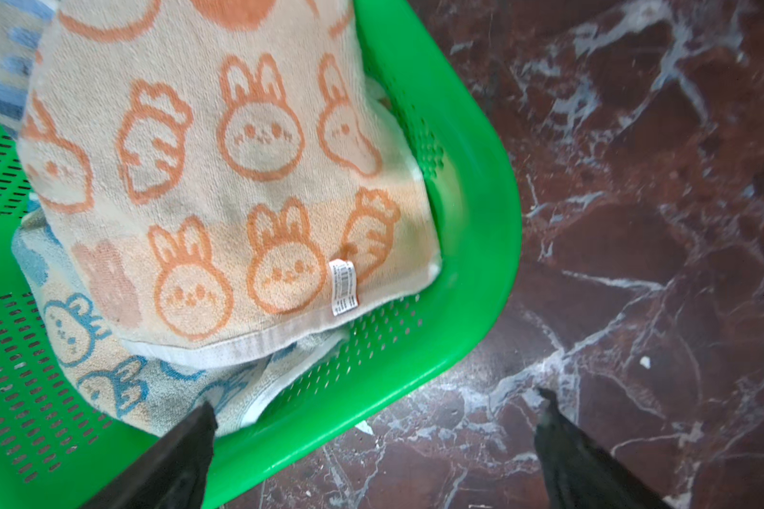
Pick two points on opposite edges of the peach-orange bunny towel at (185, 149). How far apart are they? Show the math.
Physical span ≈ 19.2 cm
Edge pixels: (40, 199), (368, 88)
Span in the image = √((368 - 40)² + (199 - 88)²) = 346 px
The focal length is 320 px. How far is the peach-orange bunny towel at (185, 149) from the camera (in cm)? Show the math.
Distance = focal length × physical span / span in the image = 320 × 19.2 / 346 = 17.8 cm
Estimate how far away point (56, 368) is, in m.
0.26
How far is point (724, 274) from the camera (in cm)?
19.3
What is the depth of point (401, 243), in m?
0.18
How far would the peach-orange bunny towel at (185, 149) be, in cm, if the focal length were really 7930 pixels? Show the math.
Distance = focal length × physical span / span in the image = 7930 × 19.2 / 346 = 440.0 cm
